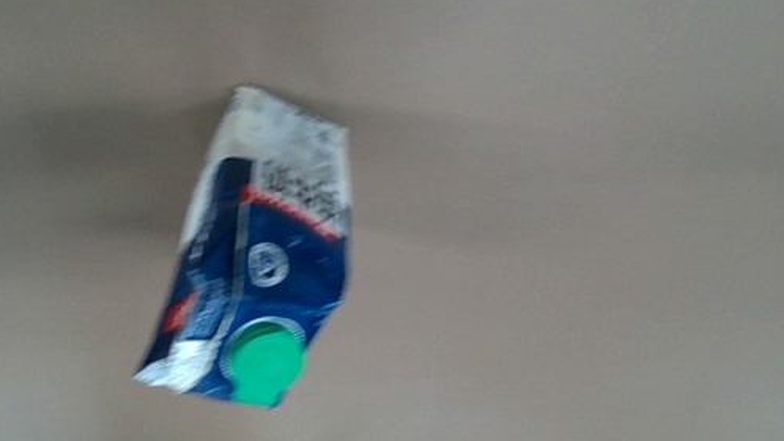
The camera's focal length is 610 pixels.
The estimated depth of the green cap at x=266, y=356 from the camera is 0.249m.
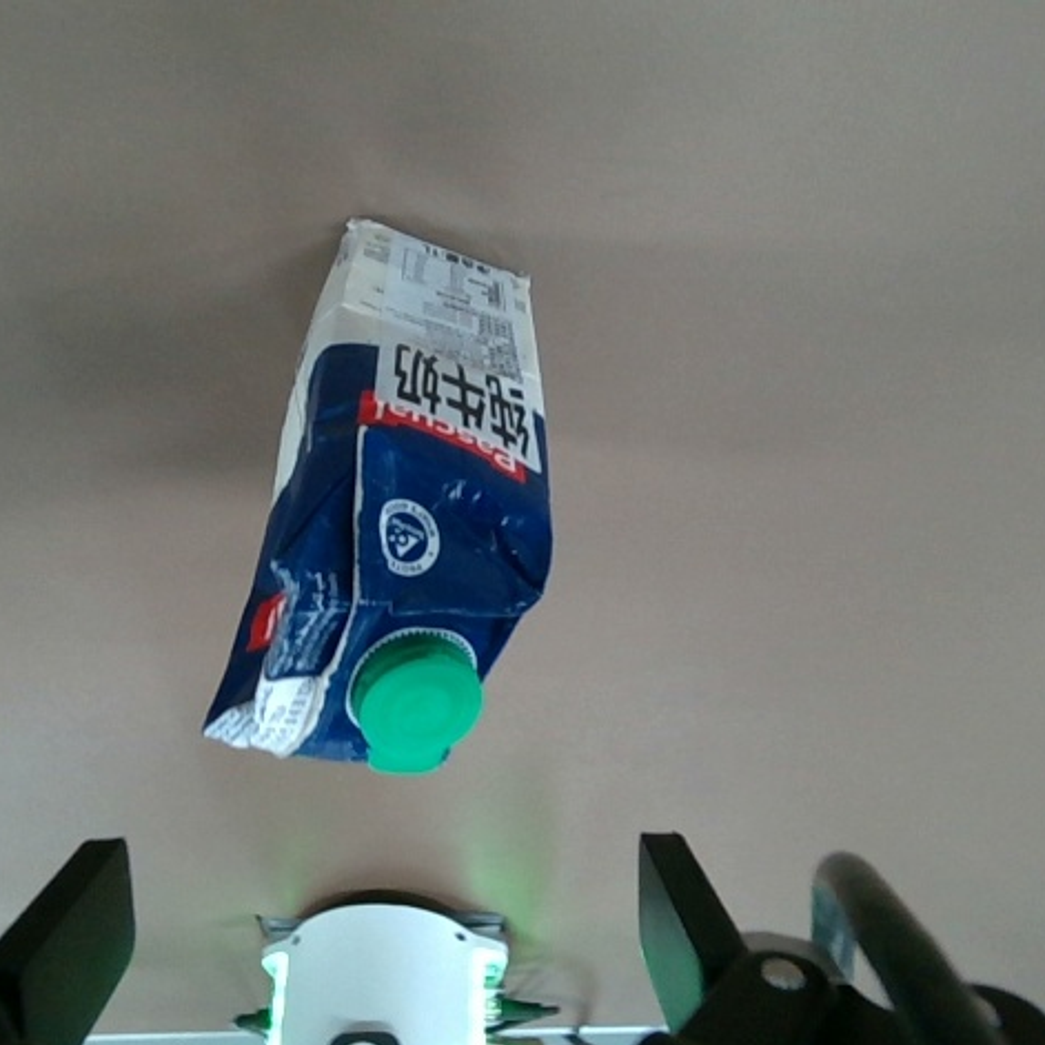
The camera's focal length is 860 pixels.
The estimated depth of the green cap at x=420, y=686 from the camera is 0.201m.
